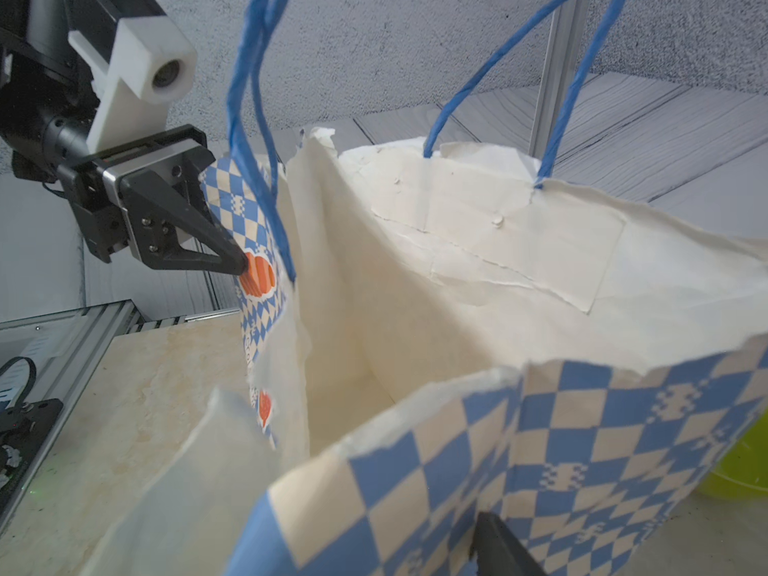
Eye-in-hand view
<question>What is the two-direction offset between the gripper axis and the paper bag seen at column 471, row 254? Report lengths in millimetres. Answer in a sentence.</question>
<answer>In the gripper frame, pointing the fingers straight at the paper bag seen at column 471, row 254 calls for a shift of 54mm right and 36mm up.</answer>
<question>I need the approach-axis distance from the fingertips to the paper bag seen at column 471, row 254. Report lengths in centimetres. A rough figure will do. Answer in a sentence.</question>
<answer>Along the gripper's pointing direction, the paper bag seen at column 471, row 254 lies ahead of the fingertips by 13cm.</answer>
